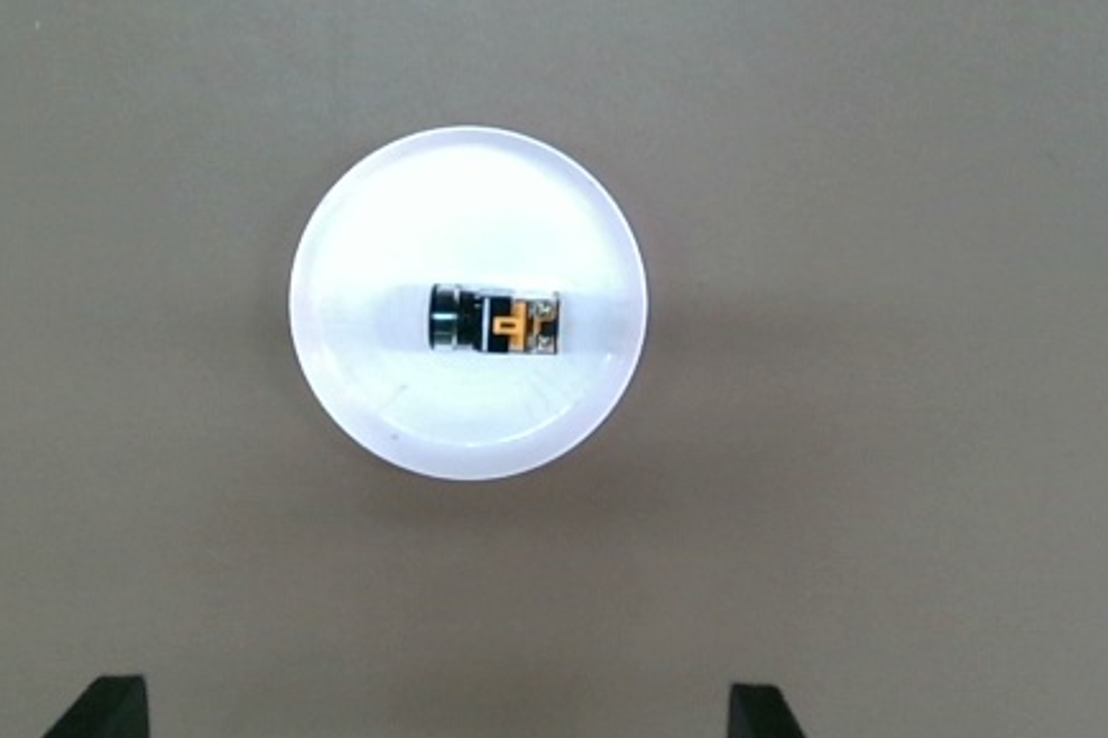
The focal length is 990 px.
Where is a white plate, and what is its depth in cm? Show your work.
Location: (450, 205)
Endpoints: (289, 302), (644, 302)
Size in the image = 644 - 289 = 355 px
True size ~ 18.4 cm
Depth = focal length * true size / size in the image = 990 * 18.4 / 355 = 51.3 cm
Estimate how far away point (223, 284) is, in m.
0.525
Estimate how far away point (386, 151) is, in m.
0.497
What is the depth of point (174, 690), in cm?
56.5
